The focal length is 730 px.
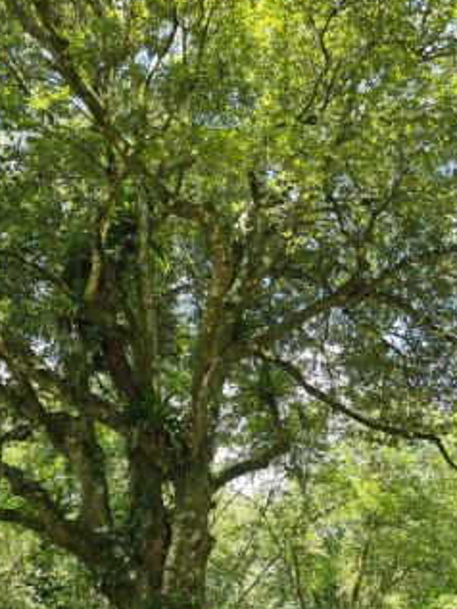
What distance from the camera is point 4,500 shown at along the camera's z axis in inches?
456

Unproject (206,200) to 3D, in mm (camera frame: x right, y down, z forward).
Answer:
(-244, -1154, 8556)

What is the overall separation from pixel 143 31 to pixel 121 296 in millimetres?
3347

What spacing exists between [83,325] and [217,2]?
448 cm

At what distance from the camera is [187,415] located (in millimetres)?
8831

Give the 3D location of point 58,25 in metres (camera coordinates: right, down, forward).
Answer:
(-1.62, -2.64, 7.49)

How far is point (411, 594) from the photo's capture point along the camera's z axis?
20911 mm

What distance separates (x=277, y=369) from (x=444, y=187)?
13.1ft

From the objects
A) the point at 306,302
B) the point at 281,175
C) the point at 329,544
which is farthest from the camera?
the point at 329,544

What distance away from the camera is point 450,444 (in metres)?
14.8

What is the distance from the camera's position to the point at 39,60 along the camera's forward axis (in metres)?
9.04

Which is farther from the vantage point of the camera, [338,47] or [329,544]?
[329,544]

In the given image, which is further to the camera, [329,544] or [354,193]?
[329,544]

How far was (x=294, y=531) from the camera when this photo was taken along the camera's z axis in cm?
1686

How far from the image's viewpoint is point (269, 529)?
17.0 m

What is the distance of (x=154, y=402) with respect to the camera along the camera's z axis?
8508mm

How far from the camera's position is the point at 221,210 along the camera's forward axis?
9.71 meters

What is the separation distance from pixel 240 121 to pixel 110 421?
3691 mm

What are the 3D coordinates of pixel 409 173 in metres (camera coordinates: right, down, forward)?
(1.96, -1.39, 8.07)

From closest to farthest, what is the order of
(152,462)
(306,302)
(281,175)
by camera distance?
(281,175) < (152,462) < (306,302)

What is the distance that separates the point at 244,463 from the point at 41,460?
483 centimetres

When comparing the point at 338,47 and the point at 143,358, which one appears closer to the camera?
the point at 338,47

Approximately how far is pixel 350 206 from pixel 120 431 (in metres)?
3.92
